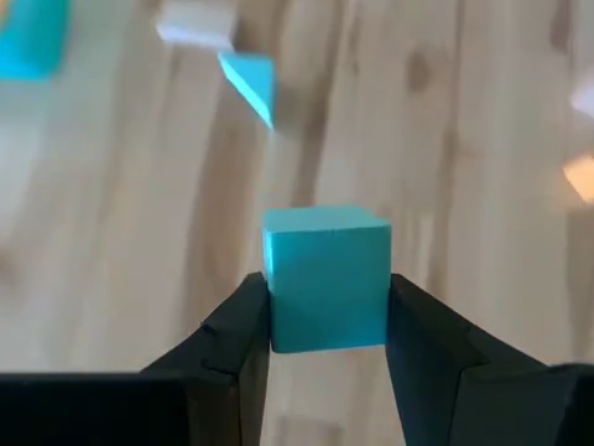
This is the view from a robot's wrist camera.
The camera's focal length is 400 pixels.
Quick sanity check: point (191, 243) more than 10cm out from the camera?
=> Yes.
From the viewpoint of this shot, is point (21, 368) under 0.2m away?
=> No.
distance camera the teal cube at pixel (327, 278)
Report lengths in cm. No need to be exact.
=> Roughly 10cm.
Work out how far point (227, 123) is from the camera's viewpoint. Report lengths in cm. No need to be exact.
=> Roughly 31cm.
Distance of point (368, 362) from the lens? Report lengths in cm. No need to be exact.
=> Roughly 28cm.
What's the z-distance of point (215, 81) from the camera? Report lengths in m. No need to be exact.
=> Roughly 0.32m.
